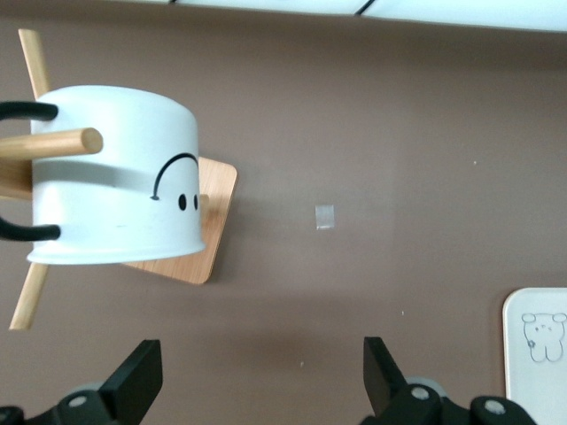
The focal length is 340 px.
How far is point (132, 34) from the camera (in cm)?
46.9
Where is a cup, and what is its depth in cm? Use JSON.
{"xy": [120, 204], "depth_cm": 16.7}
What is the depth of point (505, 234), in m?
0.46
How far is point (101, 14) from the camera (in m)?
0.47
